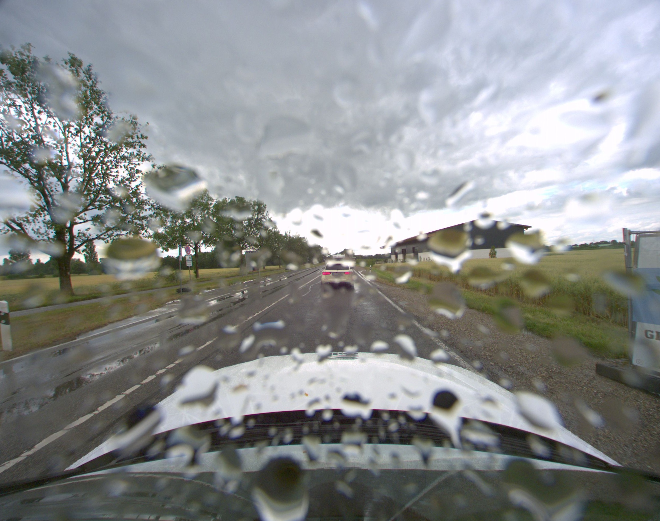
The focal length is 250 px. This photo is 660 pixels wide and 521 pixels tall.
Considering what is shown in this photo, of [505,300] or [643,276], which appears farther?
[505,300]

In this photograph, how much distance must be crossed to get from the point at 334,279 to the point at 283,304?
4.55 m

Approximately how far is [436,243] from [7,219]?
65.1 metres

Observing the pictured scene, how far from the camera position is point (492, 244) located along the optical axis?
201ft

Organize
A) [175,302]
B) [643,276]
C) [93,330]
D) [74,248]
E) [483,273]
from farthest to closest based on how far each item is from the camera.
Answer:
[74,248], [483,273], [175,302], [93,330], [643,276]

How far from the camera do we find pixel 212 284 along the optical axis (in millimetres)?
21997

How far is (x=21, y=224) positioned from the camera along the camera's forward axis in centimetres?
1394

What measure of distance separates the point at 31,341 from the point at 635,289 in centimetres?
1119

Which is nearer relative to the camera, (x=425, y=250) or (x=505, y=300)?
(x=505, y=300)

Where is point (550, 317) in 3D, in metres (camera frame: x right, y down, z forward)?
(5.78, 1.55, 6.60)

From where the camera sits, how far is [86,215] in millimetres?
14633

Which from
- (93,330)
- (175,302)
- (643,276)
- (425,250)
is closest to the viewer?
(643,276)

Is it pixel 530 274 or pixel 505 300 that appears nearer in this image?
pixel 505 300

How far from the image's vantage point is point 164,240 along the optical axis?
25420mm

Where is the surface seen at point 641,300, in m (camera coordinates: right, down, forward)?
(3.96, 0.53, 3.19)

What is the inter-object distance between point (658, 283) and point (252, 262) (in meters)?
32.8

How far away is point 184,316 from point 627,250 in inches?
386

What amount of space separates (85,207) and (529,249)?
72.3m

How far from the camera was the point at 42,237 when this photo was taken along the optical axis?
631 inches

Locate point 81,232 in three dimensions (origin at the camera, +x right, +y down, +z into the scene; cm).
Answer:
(-1803, -185, 1757)

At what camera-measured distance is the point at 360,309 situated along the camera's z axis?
7.48m

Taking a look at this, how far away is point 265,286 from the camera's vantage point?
16.2m

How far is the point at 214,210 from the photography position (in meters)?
28.8
